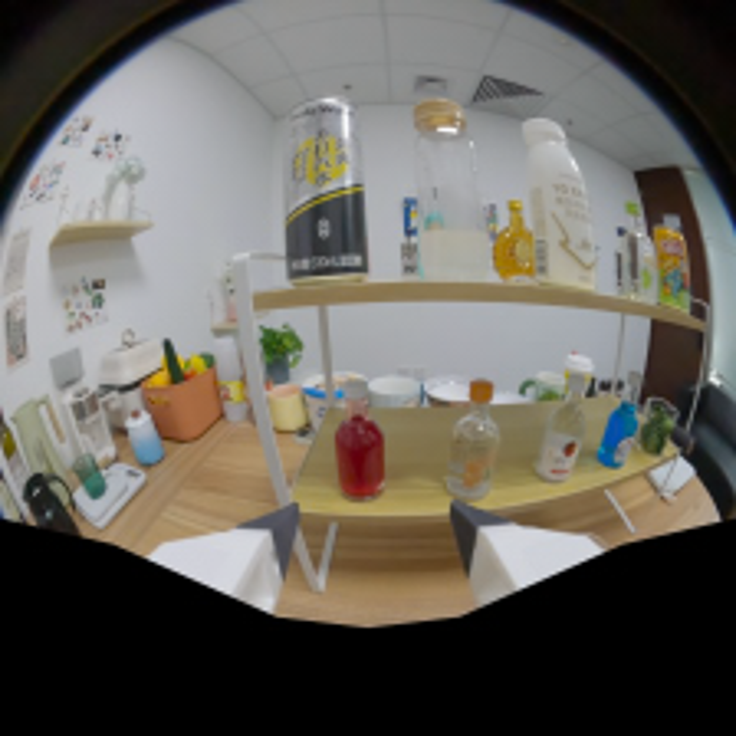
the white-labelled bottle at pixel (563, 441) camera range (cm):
19.4
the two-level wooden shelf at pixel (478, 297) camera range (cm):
14.8
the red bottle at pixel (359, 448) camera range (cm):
20.4
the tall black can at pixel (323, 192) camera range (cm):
14.7
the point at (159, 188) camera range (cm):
71.2
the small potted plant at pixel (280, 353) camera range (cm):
138.1
